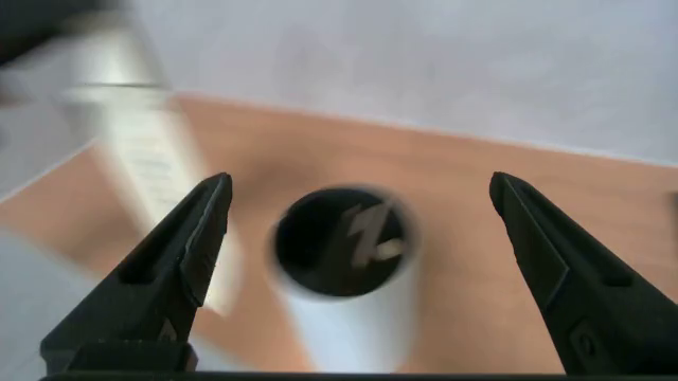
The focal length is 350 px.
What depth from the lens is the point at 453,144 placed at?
70.8cm

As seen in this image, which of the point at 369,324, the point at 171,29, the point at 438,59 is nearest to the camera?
the point at 369,324

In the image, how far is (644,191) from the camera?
1.877 feet

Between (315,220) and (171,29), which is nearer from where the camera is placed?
(315,220)

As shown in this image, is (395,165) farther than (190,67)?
No

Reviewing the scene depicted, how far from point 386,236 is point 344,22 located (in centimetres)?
50.0

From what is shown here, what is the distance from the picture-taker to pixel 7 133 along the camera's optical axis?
0.80m

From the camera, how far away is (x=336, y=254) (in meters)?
0.34

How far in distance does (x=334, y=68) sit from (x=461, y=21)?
10.88 inches

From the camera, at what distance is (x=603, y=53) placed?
0.52 meters

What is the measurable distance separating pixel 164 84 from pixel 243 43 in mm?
386

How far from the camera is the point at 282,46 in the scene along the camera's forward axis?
770 millimetres

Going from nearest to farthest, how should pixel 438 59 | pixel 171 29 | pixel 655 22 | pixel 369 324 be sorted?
pixel 369 324
pixel 655 22
pixel 438 59
pixel 171 29

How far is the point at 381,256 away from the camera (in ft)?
1.06

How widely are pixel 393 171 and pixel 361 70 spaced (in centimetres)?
22.3

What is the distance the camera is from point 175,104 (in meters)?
1.06

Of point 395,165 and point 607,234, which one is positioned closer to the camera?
point 607,234

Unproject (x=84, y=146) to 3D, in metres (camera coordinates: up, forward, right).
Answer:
(0.123, 0.940, -0.703)

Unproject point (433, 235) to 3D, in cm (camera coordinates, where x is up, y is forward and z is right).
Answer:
(-7.6, 58.6, 16.0)

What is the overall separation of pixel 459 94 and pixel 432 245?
297 mm

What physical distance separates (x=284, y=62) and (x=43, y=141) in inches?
25.41

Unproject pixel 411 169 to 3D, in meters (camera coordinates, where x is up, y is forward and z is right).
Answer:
(0.043, 0.698, 0.146)

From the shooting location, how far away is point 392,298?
1.020 feet
